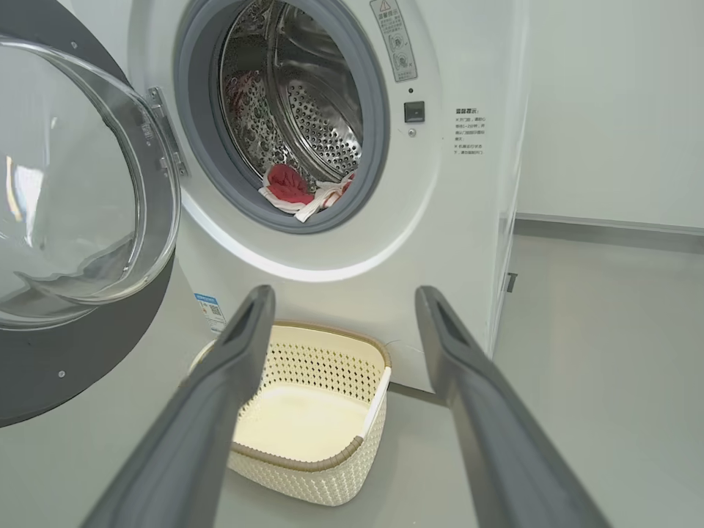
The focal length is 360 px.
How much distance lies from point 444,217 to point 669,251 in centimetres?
75.9

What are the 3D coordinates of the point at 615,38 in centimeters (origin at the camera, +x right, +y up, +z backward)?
(48.1, 41.2, -69.7)

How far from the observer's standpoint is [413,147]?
409 millimetres

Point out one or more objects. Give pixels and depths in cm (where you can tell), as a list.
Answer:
- ribbed grey rubber gasket (196, 132): 52.7 cm
- shiny steel drum (316, 124)
- pale wall (653, 103): 71.6 cm

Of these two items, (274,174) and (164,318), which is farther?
(164,318)

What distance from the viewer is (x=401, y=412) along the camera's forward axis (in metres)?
0.564

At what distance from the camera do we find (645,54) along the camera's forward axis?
0.689 meters

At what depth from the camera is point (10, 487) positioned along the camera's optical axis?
1.633ft

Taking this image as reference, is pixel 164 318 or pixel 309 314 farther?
pixel 164 318

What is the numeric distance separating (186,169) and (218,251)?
135 mm

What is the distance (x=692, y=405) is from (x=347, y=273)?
1.734 feet

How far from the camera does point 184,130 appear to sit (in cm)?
52.7

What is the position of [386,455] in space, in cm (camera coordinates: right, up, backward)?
(4.9, -27.4, -50.3)

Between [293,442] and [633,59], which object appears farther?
[633,59]

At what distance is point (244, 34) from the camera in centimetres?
49.7

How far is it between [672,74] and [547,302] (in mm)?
466

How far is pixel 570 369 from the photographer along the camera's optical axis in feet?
1.953

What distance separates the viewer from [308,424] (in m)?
0.553
